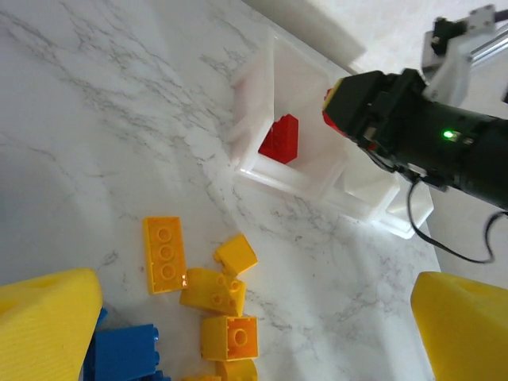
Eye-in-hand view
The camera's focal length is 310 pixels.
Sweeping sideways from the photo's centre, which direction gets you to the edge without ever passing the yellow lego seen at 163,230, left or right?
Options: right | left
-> right
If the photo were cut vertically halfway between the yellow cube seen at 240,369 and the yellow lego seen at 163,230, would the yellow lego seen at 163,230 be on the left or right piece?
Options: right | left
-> left
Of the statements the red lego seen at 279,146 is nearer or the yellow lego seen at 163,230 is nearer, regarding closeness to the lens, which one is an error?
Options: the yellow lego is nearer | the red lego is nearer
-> the red lego is nearer
